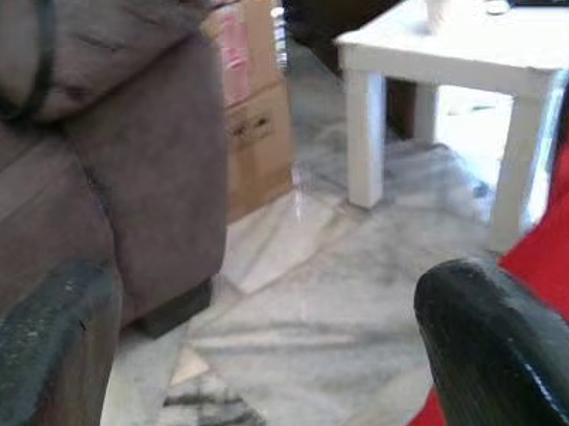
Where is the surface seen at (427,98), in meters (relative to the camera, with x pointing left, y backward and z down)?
(-0.288, -1.218, -0.236)

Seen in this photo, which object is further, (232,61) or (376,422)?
(232,61)

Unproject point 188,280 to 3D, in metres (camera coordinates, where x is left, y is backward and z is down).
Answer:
(0.147, -0.846, 0.100)

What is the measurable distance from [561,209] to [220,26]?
652mm

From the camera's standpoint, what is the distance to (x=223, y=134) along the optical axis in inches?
31.79

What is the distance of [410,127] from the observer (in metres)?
1.27

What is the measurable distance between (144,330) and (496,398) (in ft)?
2.83

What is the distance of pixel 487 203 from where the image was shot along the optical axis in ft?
3.51

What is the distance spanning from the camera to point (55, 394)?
0.06 m

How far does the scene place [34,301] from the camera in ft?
0.24

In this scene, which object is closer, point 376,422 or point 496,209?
point 376,422

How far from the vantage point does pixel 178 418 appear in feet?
2.53

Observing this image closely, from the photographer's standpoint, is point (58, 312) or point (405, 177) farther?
point (405, 177)

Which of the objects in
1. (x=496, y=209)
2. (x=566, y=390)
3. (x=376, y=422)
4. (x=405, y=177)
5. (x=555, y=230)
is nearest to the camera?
(x=566, y=390)

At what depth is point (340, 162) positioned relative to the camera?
1.22 metres

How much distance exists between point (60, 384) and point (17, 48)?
2.056 ft

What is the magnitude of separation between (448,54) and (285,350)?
0.49 meters

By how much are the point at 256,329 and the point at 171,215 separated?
0.23m

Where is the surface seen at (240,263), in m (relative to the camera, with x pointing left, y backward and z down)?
(0.080, -1.001, 0.088)

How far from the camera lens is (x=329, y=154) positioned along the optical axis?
1245 millimetres

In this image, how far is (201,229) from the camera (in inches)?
32.54

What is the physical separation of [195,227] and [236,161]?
256mm

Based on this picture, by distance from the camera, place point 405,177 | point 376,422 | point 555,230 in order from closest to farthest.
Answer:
point 555,230 → point 376,422 → point 405,177
